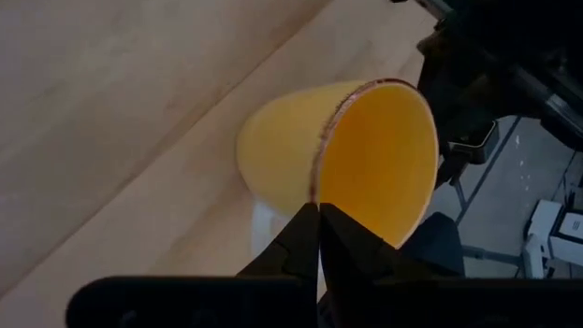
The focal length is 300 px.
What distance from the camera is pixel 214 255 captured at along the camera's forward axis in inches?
8.63

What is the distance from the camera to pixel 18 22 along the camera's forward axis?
139 millimetres

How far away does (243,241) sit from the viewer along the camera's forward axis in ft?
0.763

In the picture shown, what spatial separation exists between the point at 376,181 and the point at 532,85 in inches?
3.81

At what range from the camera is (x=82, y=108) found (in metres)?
0.158

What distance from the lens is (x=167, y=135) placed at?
0.610 ft

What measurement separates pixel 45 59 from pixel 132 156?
0.061 m

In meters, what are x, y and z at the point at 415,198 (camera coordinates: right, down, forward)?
(0.070, 0.020, 0.170)

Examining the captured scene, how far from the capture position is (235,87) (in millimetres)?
207

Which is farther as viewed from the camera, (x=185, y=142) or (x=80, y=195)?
(x=185, y=142)

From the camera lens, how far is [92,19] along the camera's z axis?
154 millimetres

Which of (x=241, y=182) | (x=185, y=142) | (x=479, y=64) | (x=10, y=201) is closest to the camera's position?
(x=10, y=201)

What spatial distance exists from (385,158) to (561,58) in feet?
0.327

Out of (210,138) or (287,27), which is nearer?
(210,138)

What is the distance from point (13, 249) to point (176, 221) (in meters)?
0.080

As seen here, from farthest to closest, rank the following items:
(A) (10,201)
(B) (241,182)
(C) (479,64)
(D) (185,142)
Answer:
1. (B) (241,182)
2. (D) (185,142)
3. (C) (479,64)
4. (A) (10,201)

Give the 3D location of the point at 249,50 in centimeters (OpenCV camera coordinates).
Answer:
(-2.9, -7.8, 20.9)

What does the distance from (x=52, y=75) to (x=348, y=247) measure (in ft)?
0.543

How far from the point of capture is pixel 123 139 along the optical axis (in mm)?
172

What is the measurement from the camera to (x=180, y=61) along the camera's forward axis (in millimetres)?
183

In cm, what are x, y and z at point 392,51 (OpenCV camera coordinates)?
(10.0, -11.1, 29.9)

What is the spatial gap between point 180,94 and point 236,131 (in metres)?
0.045
